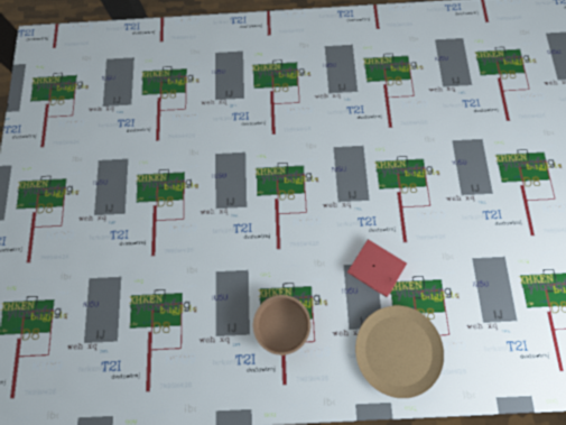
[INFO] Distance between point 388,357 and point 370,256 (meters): 0.186 meters
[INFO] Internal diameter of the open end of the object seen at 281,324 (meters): 0.097 meters
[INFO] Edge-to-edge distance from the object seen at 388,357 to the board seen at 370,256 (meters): 0.017 meters
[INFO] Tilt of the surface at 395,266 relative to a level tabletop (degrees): 0 degrees
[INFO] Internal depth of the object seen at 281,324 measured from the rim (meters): 0.026 meters
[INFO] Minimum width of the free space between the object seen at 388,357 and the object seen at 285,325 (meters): 0.086 meters
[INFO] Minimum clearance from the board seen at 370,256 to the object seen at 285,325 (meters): 0.107 meters
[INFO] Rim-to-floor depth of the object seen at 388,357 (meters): 0.009 meters
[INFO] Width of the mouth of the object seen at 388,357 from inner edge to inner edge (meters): 0.158 meters
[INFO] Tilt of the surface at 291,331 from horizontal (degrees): 0 degrees
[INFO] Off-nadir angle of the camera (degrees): 16 degrees
